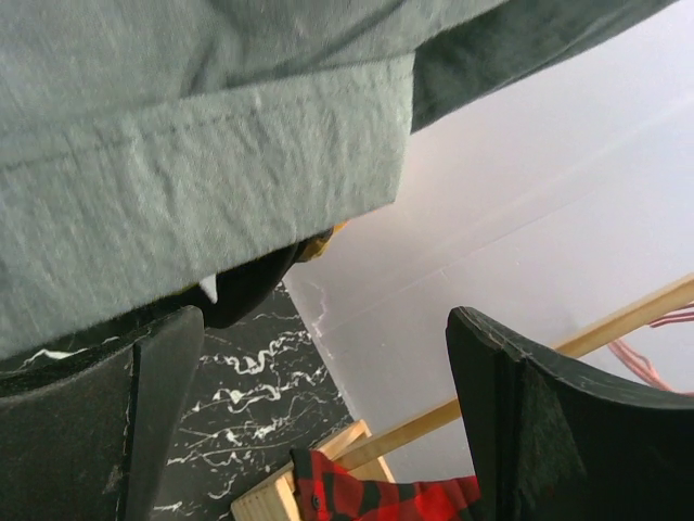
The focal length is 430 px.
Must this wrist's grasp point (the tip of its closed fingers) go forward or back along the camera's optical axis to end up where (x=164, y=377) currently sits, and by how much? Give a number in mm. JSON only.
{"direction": "back", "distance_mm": 41}

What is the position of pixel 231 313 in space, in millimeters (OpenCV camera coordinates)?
(-113, 47, 415)

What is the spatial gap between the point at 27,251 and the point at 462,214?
0.650m

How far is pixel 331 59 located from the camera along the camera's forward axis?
97 millimetres

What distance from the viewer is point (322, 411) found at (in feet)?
1.952

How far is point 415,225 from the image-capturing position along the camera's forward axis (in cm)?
69.5

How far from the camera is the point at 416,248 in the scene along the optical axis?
69.2 cm

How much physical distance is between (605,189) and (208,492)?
0.645 m

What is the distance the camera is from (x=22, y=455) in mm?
61

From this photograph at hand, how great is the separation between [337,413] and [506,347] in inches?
22.46

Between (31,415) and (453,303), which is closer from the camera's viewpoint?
(31,415)

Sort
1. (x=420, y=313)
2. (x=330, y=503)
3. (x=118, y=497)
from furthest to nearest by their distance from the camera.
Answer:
(x=420, y=313) → (x=330, y=503) → (x=118, y=497)

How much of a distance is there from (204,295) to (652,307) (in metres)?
0.413

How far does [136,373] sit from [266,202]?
0.049 meters

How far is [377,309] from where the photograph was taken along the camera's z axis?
27.53 inches

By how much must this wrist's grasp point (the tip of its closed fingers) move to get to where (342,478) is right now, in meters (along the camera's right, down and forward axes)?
(0.002, 0.193, 0.269)

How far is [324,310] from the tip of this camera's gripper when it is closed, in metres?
0.577

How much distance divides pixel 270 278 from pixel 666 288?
360mm

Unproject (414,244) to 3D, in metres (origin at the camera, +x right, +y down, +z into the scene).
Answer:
(0.108, -0.032, 0.693)

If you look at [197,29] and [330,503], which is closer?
[197,29]

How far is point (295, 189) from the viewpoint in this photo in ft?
0.339

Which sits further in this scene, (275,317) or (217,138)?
(275,317)

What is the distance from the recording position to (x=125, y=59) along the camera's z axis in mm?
85

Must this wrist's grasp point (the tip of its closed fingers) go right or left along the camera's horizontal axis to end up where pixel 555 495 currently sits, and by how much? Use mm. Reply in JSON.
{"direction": "right", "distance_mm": 46}

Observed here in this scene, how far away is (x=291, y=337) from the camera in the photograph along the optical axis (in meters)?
0.637

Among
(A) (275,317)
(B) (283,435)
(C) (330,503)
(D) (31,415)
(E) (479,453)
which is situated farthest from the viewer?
(A) (275,317)

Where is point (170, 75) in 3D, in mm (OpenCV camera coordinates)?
(-37, -40, 89)
